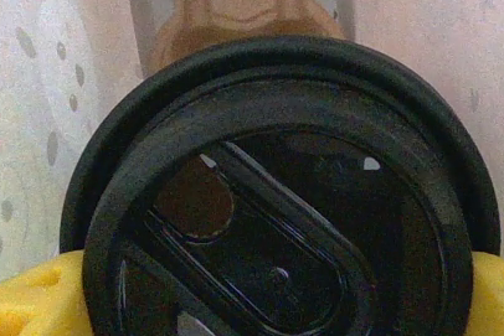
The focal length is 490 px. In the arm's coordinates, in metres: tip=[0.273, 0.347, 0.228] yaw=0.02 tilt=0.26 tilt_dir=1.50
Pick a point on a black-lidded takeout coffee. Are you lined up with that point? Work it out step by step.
Black-lidded takeout coffee: pixel (279, 239)
Going straight down, the gripper lands at: (286, 281)
Gap right in the picture ≈ -0.002 m
Gap up in the picture ≈ 0.011 m
Picture right, in the arm's axes = (cos(yaw), sin(yaw)) = (cos(0.02), sin(0.02)) = (1.000, 0.020)
Picture up, in the arm's axes = (-sin(yaw), cos(yaw)) = (-0.020, 1.000)
Move = gap right · picture right + gap up · picture up = -0.002 · (1.000, 0.020) + 0.011 · (-0.020, 1.000) = (-0.002, 0.011) m
Goal = tip + move = (0.273, 0.347) + (-0.002, 0.011) = (0.271, 0.358) m
Distance to move = √((-0.002)² + 0.011²) = 0.011 m
Lined up (within 0.02 m)? 0.011 < 0.02, so yes
